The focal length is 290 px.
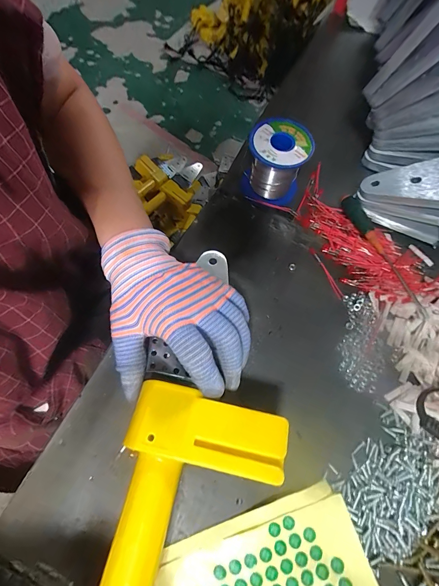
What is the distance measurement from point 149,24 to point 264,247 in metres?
2.538

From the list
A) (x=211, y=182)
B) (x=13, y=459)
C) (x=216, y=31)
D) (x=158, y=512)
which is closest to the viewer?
(x=158, y=512)

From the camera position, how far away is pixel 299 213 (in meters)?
0.337

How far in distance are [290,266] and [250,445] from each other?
18.0cm

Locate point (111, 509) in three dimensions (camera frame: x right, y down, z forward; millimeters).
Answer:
(-85, 169, 227)

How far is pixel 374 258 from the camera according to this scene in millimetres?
310

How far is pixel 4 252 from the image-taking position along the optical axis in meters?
0.199

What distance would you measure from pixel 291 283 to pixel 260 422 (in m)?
0.147

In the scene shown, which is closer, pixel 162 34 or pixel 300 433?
pixel 300 433

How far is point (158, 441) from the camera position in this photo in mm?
197

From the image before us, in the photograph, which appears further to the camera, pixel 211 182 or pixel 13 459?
pixel 211 182

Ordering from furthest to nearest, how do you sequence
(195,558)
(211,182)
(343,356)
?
1. (211,182)
2. (343,356)
3. (195,558)

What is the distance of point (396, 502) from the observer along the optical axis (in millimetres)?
229

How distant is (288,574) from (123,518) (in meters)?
0.131

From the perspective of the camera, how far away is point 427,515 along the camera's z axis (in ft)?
0.749

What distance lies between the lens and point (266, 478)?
19.0cm

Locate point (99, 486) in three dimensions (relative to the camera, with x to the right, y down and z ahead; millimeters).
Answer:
(-96, 155, 233)

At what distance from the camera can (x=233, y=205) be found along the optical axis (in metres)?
0.338

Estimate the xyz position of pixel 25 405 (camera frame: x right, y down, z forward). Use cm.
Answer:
(-19.8, 11.5, 29.5)

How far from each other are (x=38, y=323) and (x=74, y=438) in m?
0.102

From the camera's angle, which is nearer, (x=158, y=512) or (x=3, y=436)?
(x=158, y=512)

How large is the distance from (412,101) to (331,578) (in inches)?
16.81

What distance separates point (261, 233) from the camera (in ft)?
1.063
